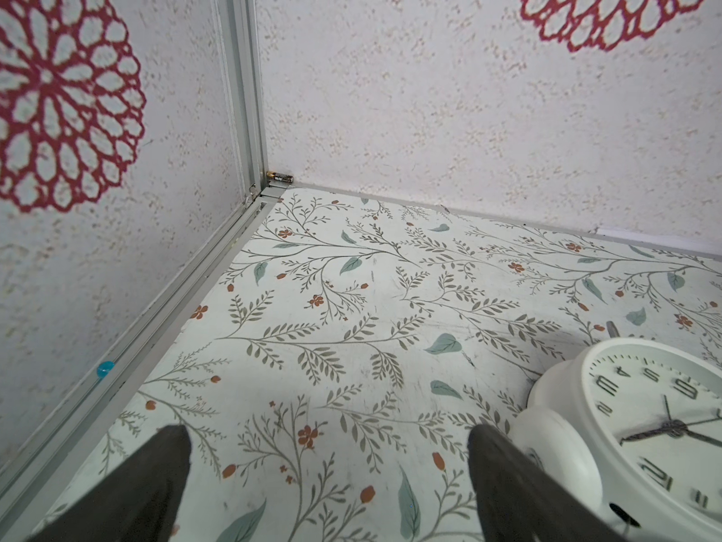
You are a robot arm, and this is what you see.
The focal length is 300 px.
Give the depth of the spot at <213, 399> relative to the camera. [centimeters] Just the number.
20.7
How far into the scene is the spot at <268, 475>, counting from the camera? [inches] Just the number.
7.1
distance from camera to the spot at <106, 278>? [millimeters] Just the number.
249
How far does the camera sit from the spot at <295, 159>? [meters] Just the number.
0.470
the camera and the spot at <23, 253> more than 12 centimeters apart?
Yes
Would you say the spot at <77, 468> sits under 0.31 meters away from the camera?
Yes
